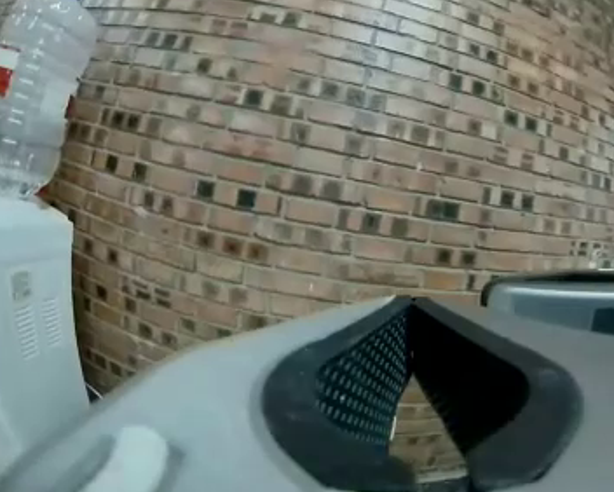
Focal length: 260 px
### Which one is more in the foreground, the spot at (x=173, y=79) or the spot at (x=443, y=102)?
Comparing the spot at (x=173, y=79) and the spot at (x=443, y=102), the smaller distance from the camera belongs to the spot at (x=443, y=102).

### What's the as-the-crow-flies distance from the spot at (x=374, y=278) to the spot at (x=173, y=79)? I need it in mm.
The estimated distance from the spot at (x=173, y=79) to the spot at (x=374, y=278) is 727 mm.

### How long would a straight line from the spot at (x=442, y=32) to the spot at (x=375, y=30) be? I need it in mm.
The spot at (x=442, y=32) and the spot at (x=375, y=30) are 194 mm apart.

### So how far away from us is the spot at (x=442, y=32) in this picture? I need it in mm.
In this image, the depth of the spot at (x=442, y=32) is roughly 489 mm.

### Measure the straight-line distance from the spot at (x=443, y=102) to the spot at (x=579, y=224). I need it in mm.
The direct distance between the spot at (x=443, y=102) and the spot at (x=579, y=224) works out to 612 mm.

### I'd like the distance from the camera to the spot at (x=374, y=278). I need it in mm.
Seen from the camera, the spot at (x=374, y=278) lies at a depth of 651 mm.

### Work out how far the spot at (x=375, y=30) is from the camera's viewpoint. I need it in mm.
The z-distance from the camera to the spot at (x=375, y=30) is 519 mm.

